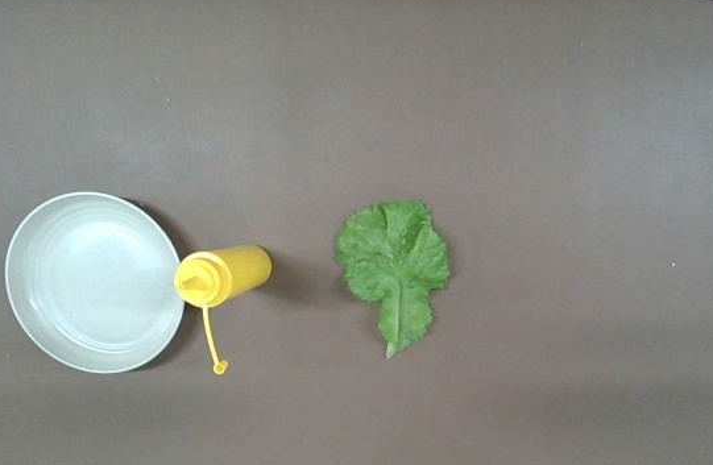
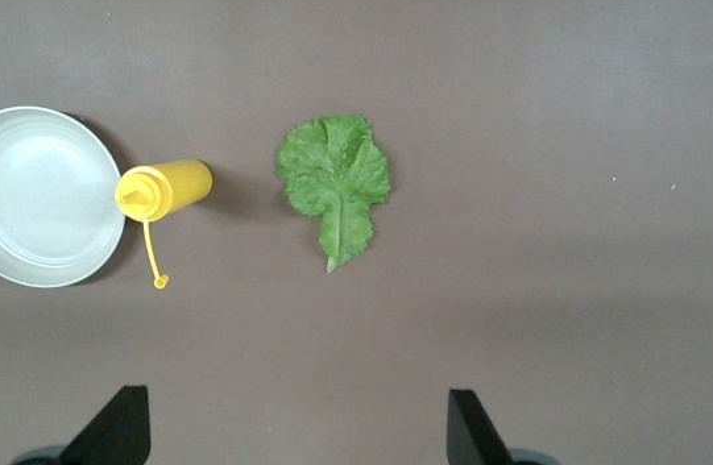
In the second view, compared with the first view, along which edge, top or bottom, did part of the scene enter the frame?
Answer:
Bottom.
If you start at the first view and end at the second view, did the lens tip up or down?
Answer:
Down.
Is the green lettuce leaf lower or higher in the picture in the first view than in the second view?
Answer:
Lower.
